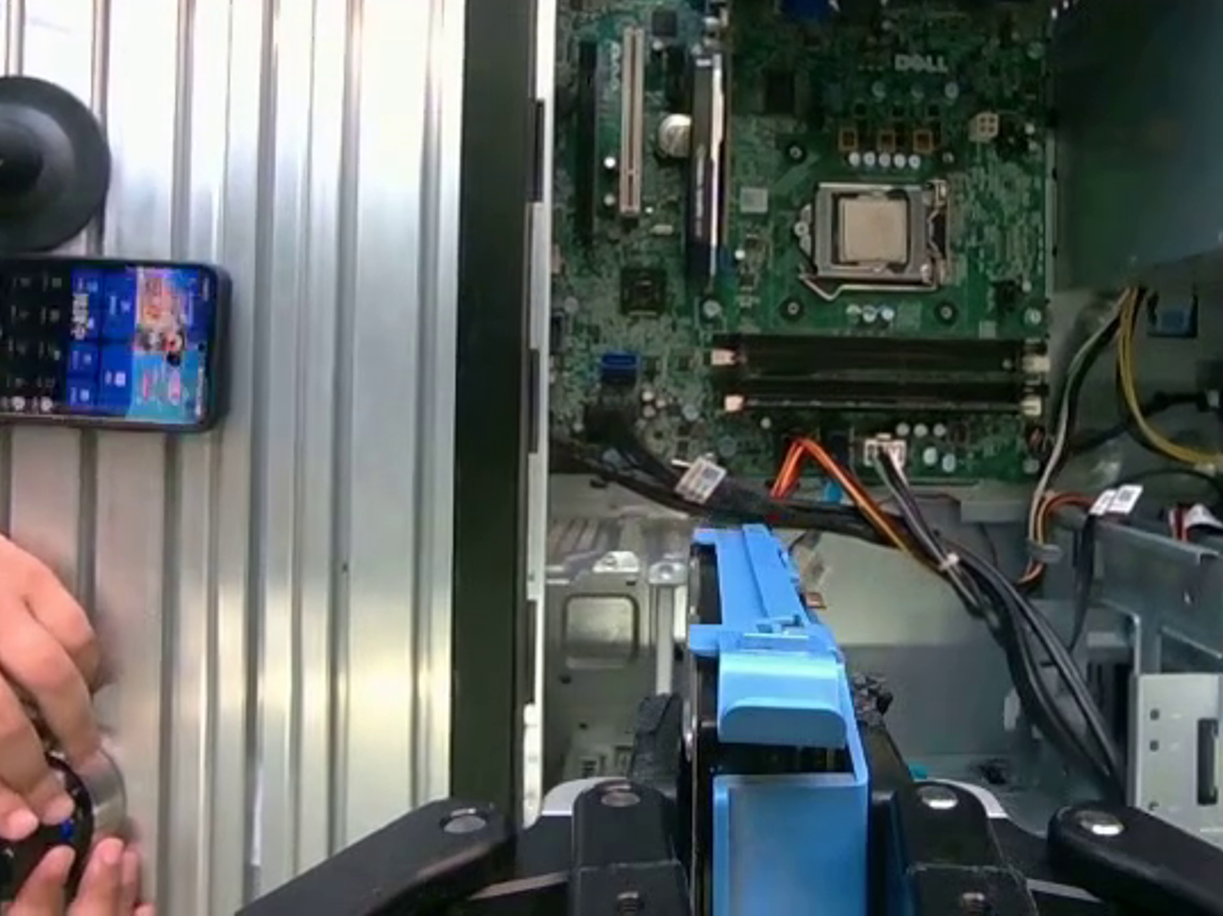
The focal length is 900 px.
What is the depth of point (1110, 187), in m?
0.397
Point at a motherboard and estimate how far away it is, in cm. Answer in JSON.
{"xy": [802, 219], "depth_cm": 42.9}
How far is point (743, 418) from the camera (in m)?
0.424
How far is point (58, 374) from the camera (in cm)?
41.4
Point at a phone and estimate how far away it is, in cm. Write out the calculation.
Position in the image: (108, 345)
Edges: (97, 428), (105, 259)
Span in the image = √((105 − 97)² + (428 − 259)²) = 169 px
Actual span ≈ 7.8 cm
Distance from the camera = focal length × actual span / span in the image = 900 × 7.8 / 169 = 41.5 cm
